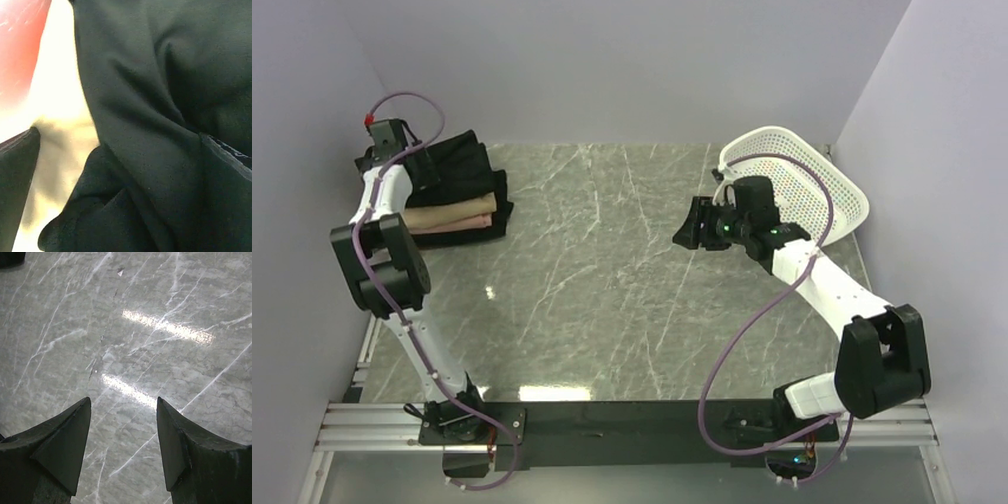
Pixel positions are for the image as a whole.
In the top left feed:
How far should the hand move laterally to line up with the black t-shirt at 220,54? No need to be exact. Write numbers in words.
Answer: Right by two inches
